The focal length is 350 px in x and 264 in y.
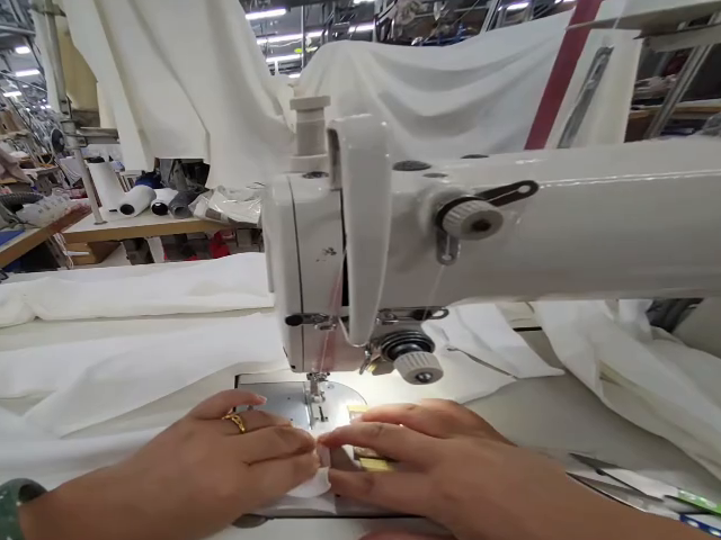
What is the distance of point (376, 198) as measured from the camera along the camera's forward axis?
0.333 ft

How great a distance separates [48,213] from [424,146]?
916 mm

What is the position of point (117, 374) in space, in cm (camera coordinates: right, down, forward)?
(-18.9, 11.1, 23.2)

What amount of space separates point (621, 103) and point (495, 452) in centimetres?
82.3

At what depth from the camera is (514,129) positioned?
825 mm

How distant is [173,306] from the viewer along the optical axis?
362 millimetres

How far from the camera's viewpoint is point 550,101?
0.64 meters

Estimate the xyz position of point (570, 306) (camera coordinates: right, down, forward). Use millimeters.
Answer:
(158, 41, 347)

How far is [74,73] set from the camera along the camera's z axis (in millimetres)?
634

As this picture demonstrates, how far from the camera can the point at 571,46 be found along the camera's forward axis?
0.60 metres

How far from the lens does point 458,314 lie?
0.40m

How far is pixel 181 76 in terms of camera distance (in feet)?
2.08

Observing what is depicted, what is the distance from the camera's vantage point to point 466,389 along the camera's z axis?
29.7 cm

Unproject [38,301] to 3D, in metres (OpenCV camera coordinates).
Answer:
(-0.380, 0.048, 0.329)
